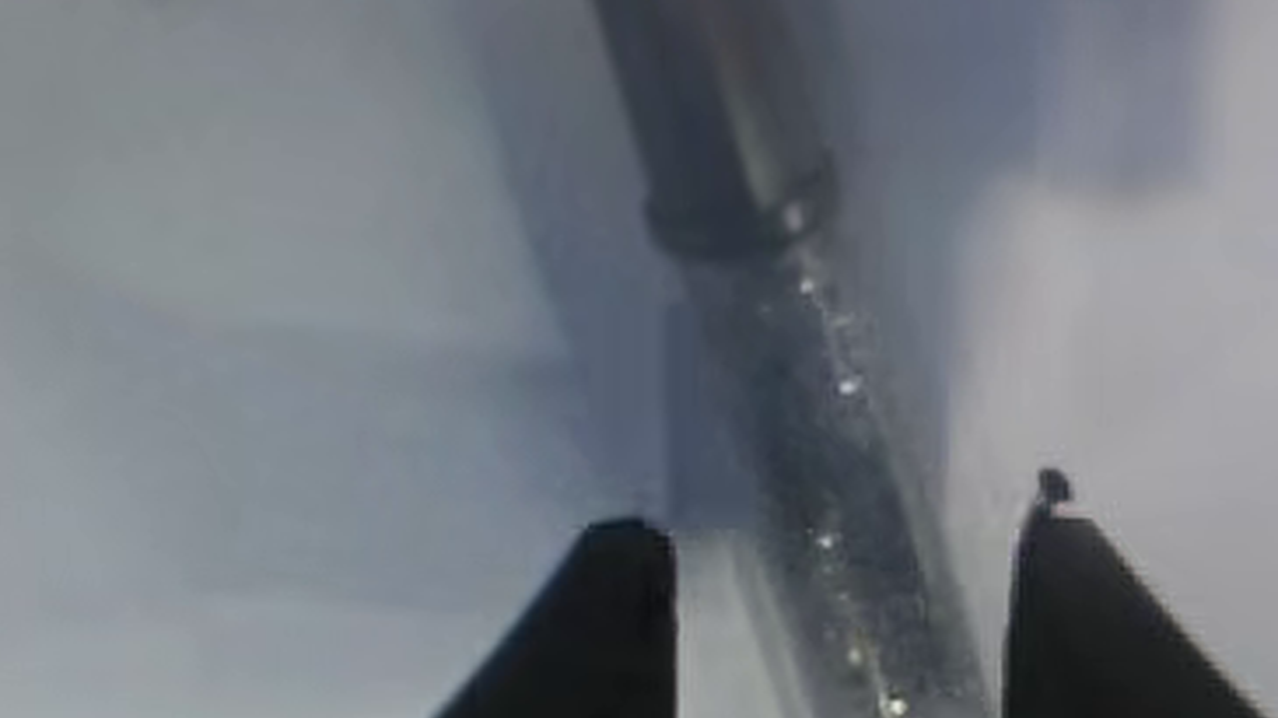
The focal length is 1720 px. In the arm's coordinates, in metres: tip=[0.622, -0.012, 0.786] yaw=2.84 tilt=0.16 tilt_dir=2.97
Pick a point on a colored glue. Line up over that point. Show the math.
Colored glue: at (814, 460)
Spot straight below the gripper: (823, 562)
Gap right in the image ≈ 0.000 m
Gap up in the image ≈ 0.008 m
Image right, in the arm's axes = (cos(yaw), sin(yaw)) = (cos(2.84), sin(2.84)) = (-0.955, 0.297)
Image up, in the arm's axes = (-sin(yaw), cos(yaw)) = (-0.297, -0.955)
Move = gap right · image right + gap up · image up = 0.000 · (-0.955, 0.297) + 0.008 · (-0.297, -0.955) = (-0.002, -0.008) m
New position = tip + move = (0.622, -0.012) + (-0.002, -0.008) = (0.620, -0.020) m
Distance to move = √((-0.002)² + (-0.008)²) = 0.008 m
Lined up to begin with (within 0.02 m)? 0.008 < 0.02, so yes
